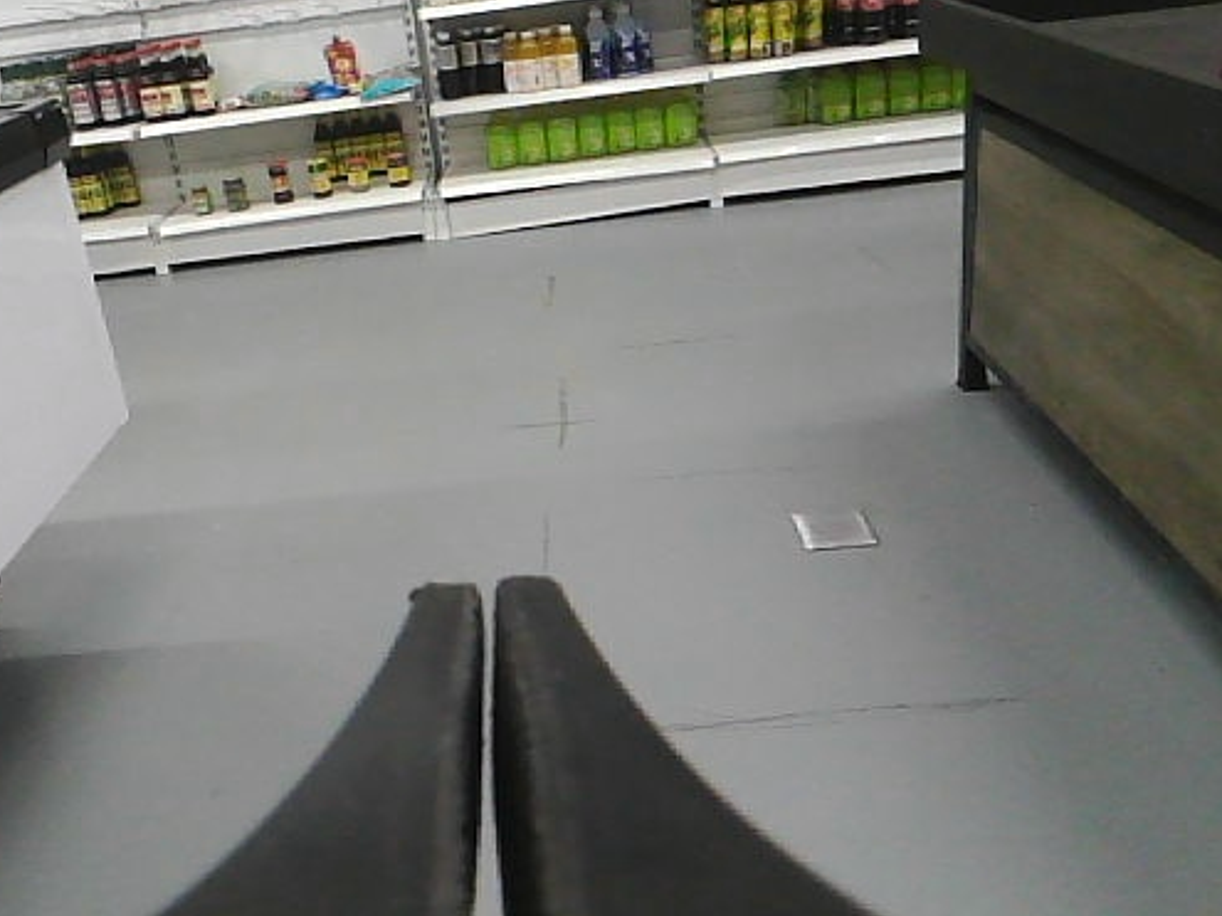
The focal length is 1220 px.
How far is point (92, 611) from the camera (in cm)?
207.3
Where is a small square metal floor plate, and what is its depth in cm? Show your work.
Location: (825, 529)
Endpoints: (796, 530), (870, 530)
Span in pixels = 870 - 796 = 74 px
Physical span ≈ 11.6 cm
Depth = focal length * physical span / span in pixels = 1220 * 11.6 / 74 = 191.2 cm
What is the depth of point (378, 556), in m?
2.11
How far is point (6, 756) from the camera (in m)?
1.73
